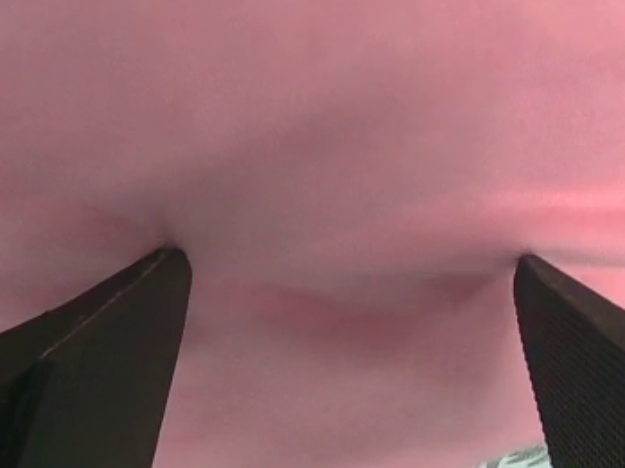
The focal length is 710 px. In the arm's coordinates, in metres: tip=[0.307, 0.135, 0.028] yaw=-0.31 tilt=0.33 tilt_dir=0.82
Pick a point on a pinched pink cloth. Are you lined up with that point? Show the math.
Pinched pink cloth: pixel (363, 22)
Going straight down, the gripper lands at: (345, 262)
Offset right in the image ≈ 0.004 m
Offset up in the image ≈ 0.051 m
Image right, in the arm's axes = (cos(yaw), sin(yaw)) = (cos(-0.31), sin(-0.31)) = (0.952, -0.305)
Image up, in the arm's axes = (-sin(yaw), cos(yaw)) = (0.305, 0.952)
Move = offset right * image right + offset up * image up = 0.004 * (0.952, -0.305) + 0.051 * (0.305, 0.952) = (0.019, 0.047) m
Goal = tip + move = (0.307, 0.135) + (0.019, 0.047) = (0.326, 0.182) m
Length of the move = sqrt(0.019^2 + 0.047^2) = 0.051 m
Lined up (within 0.02 m)? 0.051 >= 0.02, so no
